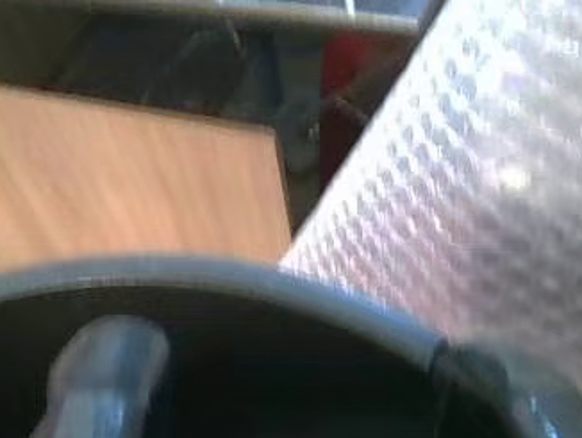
Which sits closer to the camera, the spot at pixel column 175, row 111 or the spot at pixel column 479, row 161, in this frame? Tell me briefly. the spot at pixel column 479, row 161
the spot at pixel column 86, row 185 or the spot at pixel column 511, row 179 nearer to camera
Tell me briefly. The spot at pixel column 511, row 179 sits closer.
Estimate the camera's range to the spot at pixel column 372, row 208. Tell me briefly. I'd say 242 millimeters.
Tell me how far it is between the spot at pixel column 175, row 111 and the spot at pixel column 372, row 208. Tell me briefly. They're about 312 millimeters apart.
Could you check which is nearer to the camera, the spot at pixel column 206, row 206 or the spot at pixel column 149, row 349? Tell me briefly. The spot at pixel column 149, row 349 is closest.
